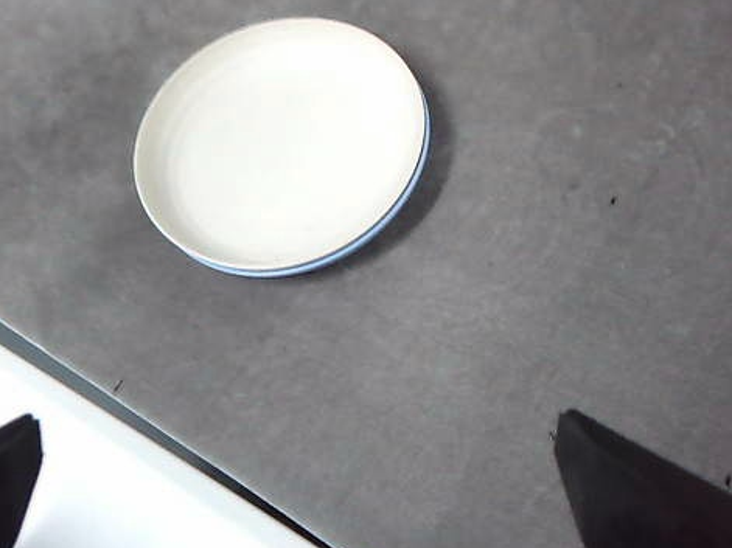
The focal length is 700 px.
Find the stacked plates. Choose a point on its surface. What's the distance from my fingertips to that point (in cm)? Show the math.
Where the fingertips would meet: at (304, 434), depth ≈ 12.3 cm
Stacked plates: at (283, 146), depth ≈ 50.0 cm
Ahead = object depth − fingertip depth = 50.0 − 12.3 = 37.7 cm
Right of the fingertips ≈ -1.2 cm
Down from the fingertips ≈ -11.5 cm
Straight-line distance = √(ahead² + right² + down²) = √(37.7² + (-1.2)² + (-11.5)²) = 39.4 cm
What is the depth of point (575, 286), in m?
0.40
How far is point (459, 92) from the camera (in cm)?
48.8
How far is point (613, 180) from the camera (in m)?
0.43
